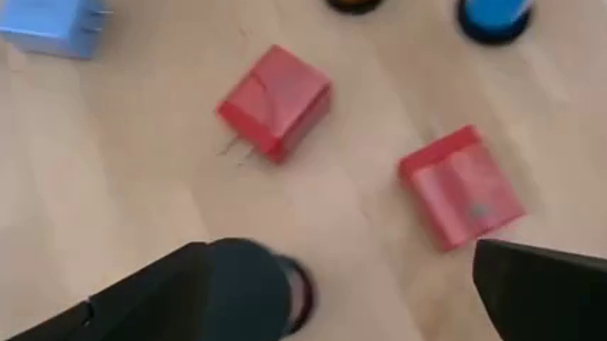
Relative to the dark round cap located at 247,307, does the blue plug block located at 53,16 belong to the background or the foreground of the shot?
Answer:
The background
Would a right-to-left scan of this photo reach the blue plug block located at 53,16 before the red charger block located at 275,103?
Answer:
No
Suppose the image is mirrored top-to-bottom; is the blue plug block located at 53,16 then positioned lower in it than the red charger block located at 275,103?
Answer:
Yes
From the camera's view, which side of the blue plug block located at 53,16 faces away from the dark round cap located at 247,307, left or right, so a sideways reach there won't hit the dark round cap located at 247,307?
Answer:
Left
